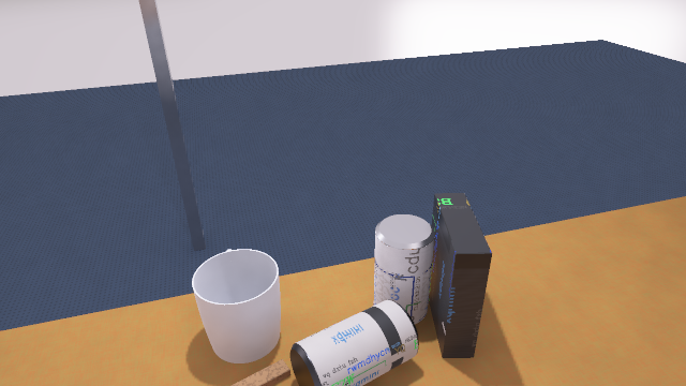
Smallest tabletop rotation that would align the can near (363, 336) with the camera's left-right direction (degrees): 32
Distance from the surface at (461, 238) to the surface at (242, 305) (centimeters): 22.7
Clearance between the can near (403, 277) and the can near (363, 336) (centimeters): 0.9
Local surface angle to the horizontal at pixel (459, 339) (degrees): 90
